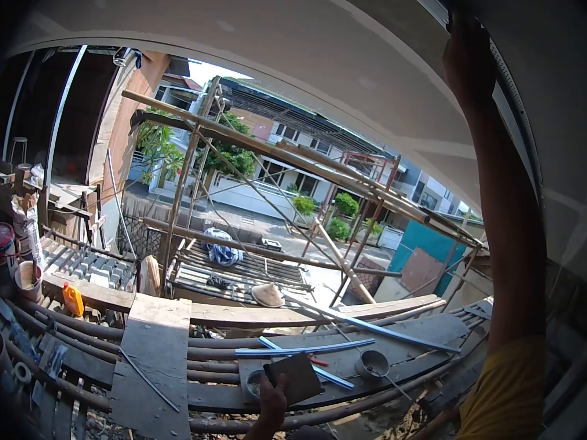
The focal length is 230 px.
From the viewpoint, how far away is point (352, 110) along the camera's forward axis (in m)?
1.162

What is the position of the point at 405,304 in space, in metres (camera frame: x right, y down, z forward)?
(1.048, 0.797, 1.830)

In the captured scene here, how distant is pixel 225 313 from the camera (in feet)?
3.907

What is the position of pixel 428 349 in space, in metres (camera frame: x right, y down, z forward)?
(0.999, 0.987, 1.275)

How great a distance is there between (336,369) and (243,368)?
0.484 m

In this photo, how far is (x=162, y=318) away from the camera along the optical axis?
956mm

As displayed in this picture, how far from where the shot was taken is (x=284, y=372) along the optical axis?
1.384 feet

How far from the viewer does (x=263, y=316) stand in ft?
4.103

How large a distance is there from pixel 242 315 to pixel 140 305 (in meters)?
0.599

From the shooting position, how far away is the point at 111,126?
221.9 centimetres

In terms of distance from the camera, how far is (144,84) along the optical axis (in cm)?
264.9

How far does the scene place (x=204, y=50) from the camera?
0.835 metres

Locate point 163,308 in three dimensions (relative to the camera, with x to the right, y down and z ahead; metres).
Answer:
(-0.715, 0.473, 1.016)

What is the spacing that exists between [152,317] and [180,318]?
0.158m

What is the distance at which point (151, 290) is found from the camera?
9.944 feet
